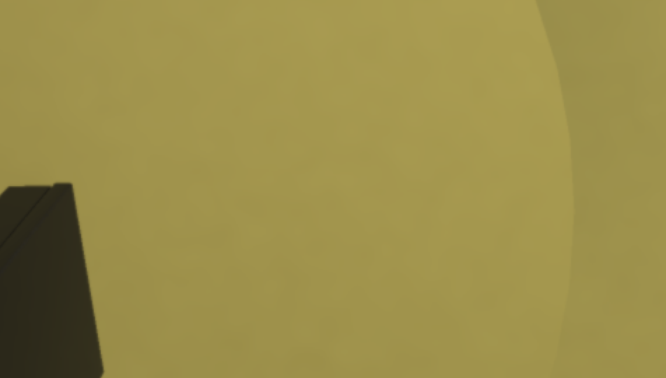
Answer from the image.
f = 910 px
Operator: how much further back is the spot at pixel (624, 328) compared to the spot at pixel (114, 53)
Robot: roughly 51 millimetres
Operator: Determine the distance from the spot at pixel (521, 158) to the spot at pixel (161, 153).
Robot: roughly 66 millimetres
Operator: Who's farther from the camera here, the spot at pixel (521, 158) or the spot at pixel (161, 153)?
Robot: the spot at pixel (521, 158)
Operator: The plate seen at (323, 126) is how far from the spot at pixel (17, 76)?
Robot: roughly 44 millimetres
